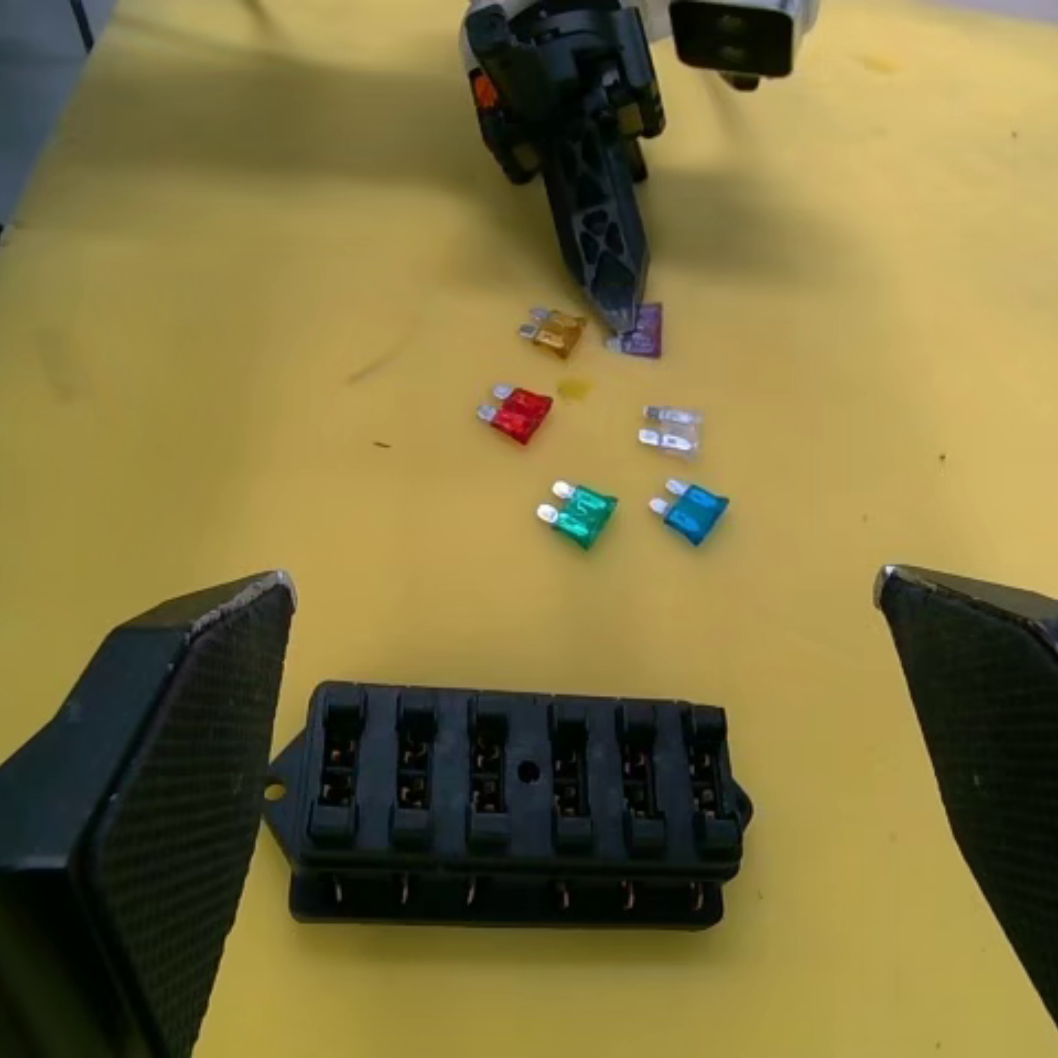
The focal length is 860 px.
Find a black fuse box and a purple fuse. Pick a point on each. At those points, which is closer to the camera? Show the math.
Black fuse box: at (439, 803), depth ≈ 17.4 cm
Purple fuse: at (646, 340), depth ≈ 29.2 cm
Comparison: 17.4 < 29.2
Closer: black fuse box
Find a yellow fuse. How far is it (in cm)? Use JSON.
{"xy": [552, 329], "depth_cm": 28.6}
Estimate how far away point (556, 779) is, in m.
0.180
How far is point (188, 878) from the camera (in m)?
0.071
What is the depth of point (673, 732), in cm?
18.9
